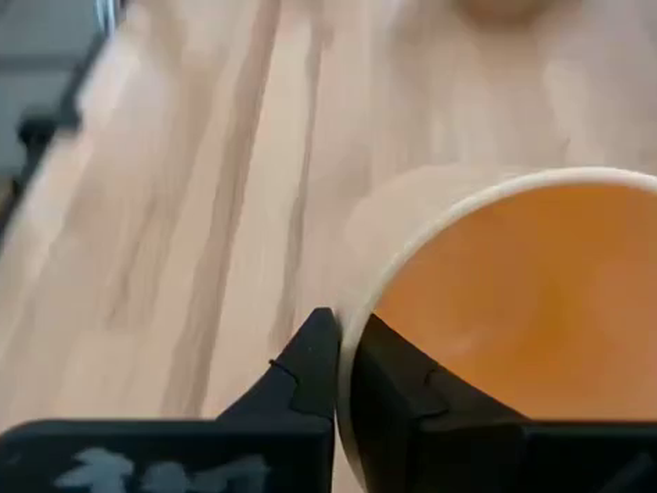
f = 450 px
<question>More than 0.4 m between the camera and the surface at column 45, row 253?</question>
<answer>no</answer>
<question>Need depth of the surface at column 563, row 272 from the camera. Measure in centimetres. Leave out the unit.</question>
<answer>13.3</answer>
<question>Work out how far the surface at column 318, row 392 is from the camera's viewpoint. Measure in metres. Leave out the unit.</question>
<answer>0.064</answer>
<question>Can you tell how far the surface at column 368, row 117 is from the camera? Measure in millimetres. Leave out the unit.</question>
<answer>373</answer>
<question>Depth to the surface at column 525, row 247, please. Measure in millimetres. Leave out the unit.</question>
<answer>137</answer>
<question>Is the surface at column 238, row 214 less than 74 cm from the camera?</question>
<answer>yes</answer>
